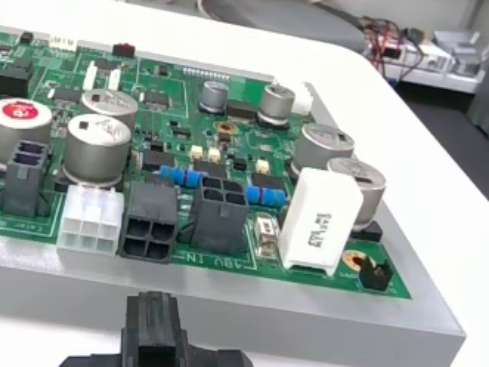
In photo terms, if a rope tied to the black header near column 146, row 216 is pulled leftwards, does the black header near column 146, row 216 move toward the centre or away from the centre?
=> away from the centre
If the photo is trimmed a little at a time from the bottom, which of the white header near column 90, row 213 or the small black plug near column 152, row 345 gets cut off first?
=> the small black plug
